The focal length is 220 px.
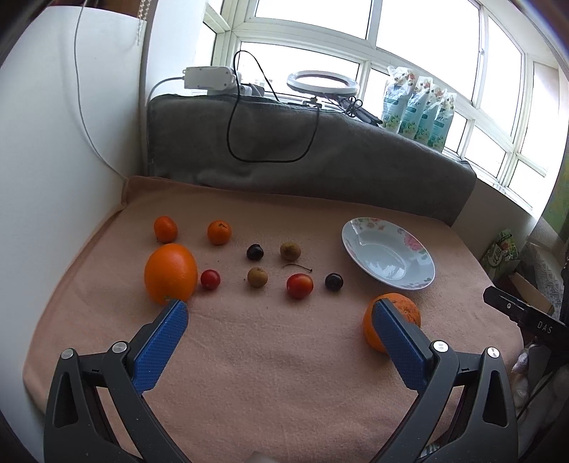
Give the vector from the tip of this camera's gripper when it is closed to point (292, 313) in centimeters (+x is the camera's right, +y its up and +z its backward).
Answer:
(1.5, -5.5, -11.5)

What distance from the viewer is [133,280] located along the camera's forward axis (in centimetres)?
23.5

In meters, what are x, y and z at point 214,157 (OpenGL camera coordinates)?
(-0.130, 0.156, -0.399)

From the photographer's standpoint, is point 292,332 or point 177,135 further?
point 177,135

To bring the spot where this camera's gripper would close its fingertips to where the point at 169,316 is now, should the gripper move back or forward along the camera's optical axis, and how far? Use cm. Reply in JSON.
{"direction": "back", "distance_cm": 4.3}

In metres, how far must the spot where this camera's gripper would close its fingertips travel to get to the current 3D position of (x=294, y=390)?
0.12

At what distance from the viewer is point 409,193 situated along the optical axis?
0.45 m

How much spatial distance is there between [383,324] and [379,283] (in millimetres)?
236

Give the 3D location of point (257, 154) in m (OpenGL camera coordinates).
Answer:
(-0.043, 0.155, -0.388)

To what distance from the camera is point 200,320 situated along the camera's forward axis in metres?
0.22

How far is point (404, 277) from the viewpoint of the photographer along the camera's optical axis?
0.31 m

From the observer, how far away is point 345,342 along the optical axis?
0.720 ft

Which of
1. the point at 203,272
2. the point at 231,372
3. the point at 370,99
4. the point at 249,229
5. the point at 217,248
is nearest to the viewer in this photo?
the point at 231,372

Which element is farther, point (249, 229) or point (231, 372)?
point (249, 229)

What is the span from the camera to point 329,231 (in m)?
0.39

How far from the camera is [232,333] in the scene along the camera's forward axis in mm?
212

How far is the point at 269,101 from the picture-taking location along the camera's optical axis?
0.34 metres

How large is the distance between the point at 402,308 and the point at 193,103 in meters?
0.47

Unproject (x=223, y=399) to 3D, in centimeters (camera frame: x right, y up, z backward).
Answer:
(-5.2, -14.6, -15.3)

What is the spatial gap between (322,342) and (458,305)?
10.69 inches

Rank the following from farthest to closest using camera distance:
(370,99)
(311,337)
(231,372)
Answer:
(370,99), (311,337), (231,372)

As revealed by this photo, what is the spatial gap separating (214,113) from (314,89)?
0.36m

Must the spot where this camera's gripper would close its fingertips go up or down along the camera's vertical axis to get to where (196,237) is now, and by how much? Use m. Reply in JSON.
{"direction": "up", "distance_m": 0.033}

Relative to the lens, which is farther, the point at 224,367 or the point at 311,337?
the point at 311,337

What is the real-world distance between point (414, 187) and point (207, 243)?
464mm

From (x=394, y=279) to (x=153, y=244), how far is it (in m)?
0.38

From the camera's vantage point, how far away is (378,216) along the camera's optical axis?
1.483 ft
